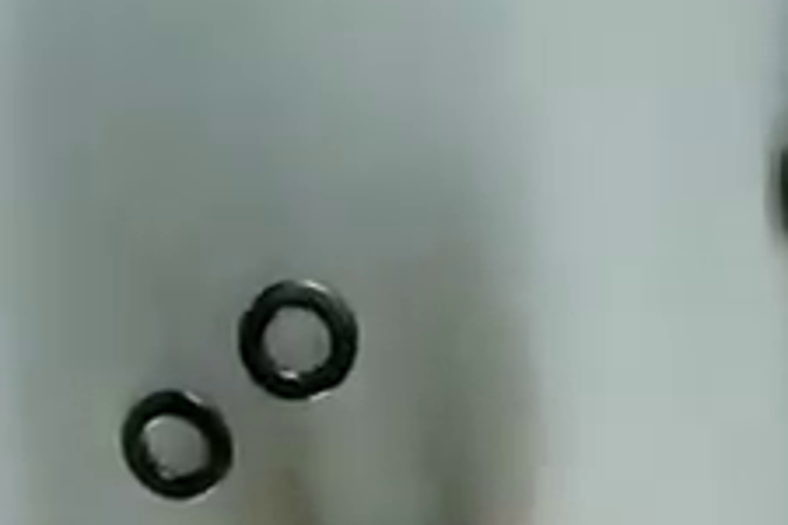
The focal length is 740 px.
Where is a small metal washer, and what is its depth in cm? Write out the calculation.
Position in the image: (285, 299)
Edge pixels: (257, 299), (341, 383)
Size in the image = √((341 − 257)² + (383 − 299)²) = 119 px
Actual size ≈ 1.9 cm
Distance = focal length × actual size / size in the image = 740 × 1.9 / 119 = 11.8 cm
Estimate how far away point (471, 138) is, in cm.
11.9
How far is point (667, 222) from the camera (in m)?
0.12
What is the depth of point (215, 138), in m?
0.12
